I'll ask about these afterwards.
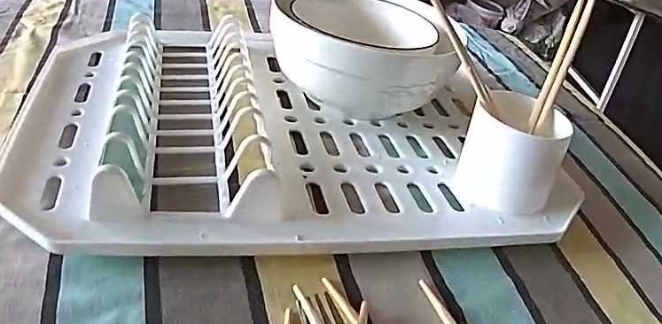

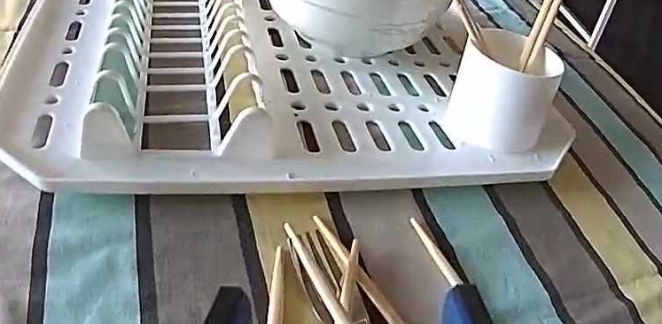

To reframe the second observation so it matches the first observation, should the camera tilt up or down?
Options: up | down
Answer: up
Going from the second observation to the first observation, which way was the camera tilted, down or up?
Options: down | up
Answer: up
